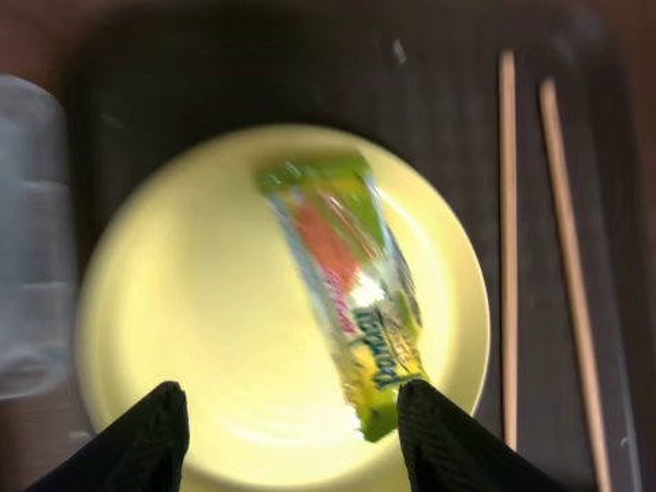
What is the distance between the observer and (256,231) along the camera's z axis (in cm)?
20.8

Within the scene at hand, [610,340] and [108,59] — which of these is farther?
[610,340]

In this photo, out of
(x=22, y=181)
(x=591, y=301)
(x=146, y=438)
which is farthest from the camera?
(x=591, y=301)

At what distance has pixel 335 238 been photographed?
0.689 feet

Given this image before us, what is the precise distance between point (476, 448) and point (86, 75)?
0.695 feet

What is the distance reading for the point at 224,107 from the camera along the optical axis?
0.21m

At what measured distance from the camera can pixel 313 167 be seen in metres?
0.20

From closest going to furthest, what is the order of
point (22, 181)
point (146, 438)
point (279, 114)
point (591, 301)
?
point (146, 438) < point (22, 181) < point (279, 114) < point (591, 301)

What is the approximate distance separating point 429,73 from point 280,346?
6.31 inches

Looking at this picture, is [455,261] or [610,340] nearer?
[455,261]

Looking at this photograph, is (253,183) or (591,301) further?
(591,301)

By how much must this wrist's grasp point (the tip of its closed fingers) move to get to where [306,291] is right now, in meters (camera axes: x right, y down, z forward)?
(-0.001, -0.012, 0.119)

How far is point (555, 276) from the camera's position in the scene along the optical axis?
0.830 ft

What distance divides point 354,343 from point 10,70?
200 millimetres

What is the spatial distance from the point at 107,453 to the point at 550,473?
258mm

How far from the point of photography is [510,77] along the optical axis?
0.808ft

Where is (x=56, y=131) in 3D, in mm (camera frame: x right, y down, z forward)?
(-120, -50, 185)

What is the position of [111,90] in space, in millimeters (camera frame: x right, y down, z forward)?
(-100, -72, 196)

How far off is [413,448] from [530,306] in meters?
0.18

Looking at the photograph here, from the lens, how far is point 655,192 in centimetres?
27.7

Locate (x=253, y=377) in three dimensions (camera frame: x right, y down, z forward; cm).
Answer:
(-3.5, 6.2, 20.6)

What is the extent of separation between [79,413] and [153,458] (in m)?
0.15

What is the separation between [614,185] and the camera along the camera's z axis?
26.3 centimetres

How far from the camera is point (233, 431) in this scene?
203 millimetres

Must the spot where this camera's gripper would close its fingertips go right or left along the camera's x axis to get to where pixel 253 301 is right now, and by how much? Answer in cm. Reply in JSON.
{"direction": "left", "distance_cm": 2.6}

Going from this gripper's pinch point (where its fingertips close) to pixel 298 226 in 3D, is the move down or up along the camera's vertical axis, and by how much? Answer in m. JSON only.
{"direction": "up", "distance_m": 0.043}

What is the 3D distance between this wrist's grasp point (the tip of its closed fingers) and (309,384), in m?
0.12
